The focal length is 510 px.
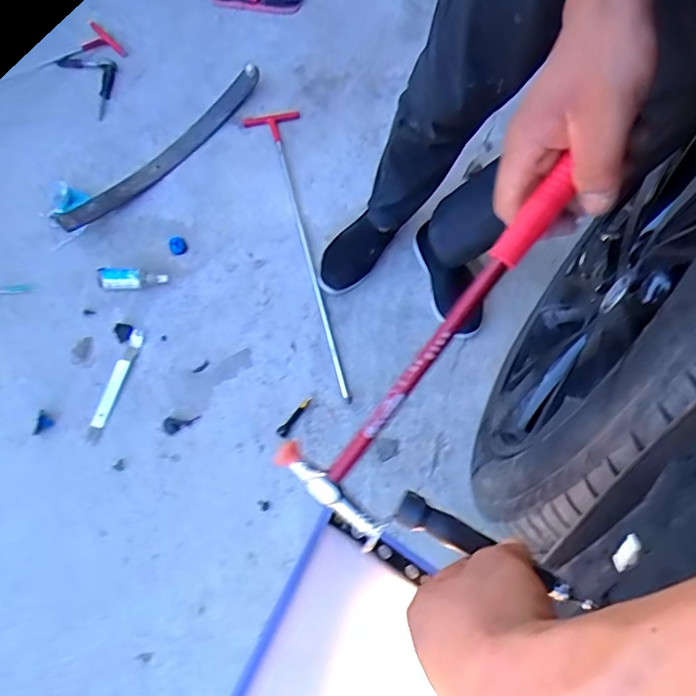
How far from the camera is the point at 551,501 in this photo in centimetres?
47.5

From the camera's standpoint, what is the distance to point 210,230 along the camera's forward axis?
3.592 feet

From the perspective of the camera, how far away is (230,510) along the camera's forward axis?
903 millimetres

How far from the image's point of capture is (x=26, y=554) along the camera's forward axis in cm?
86.4

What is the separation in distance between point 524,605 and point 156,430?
0.852 m

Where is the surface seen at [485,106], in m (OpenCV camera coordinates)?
(0.174, -0.304, 0.638)

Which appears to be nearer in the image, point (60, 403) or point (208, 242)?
point (60, 403)

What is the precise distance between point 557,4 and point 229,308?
0.745 m

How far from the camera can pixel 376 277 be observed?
107.2 centimetres

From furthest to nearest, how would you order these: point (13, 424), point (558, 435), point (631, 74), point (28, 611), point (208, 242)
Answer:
point (208, 242) → point (13, 424) → point (28, 611) → point (558, 435) → point (631, 74)

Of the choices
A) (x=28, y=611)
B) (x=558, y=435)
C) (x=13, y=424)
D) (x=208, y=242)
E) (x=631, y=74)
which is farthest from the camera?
(x=208, y=242)

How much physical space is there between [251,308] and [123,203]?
379 millimetres

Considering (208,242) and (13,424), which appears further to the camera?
(208,242)

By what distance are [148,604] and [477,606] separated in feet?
2.674

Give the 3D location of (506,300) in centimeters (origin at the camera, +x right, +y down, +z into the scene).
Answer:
(32.1, -9.7, 102.8)

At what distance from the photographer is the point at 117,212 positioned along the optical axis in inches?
42.40

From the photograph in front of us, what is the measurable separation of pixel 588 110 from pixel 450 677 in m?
0.280

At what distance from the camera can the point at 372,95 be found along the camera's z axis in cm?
133.4

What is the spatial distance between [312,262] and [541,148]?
2.630 ft

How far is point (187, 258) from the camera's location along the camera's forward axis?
1063 mm

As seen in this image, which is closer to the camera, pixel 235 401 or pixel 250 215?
pixel 235 401

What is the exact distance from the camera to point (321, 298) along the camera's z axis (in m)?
1.042

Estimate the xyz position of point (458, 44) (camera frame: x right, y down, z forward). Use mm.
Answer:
(125, -343, 572)
